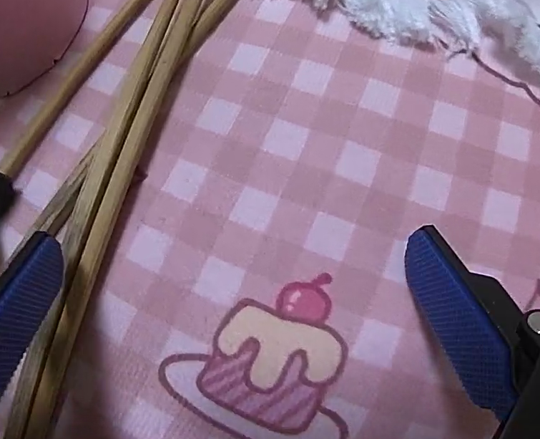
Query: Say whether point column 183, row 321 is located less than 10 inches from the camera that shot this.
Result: Yep.
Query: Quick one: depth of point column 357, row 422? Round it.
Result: 4 inches.
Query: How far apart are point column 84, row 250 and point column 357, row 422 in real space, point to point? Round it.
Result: 4 inches.
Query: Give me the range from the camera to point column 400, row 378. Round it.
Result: 5 inches.
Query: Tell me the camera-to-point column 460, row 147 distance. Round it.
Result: 5 inches.
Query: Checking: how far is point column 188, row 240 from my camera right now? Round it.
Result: 5 inches.
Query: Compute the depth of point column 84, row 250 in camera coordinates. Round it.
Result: 5 inches.
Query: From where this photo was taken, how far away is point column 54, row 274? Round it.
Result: 4 inches.
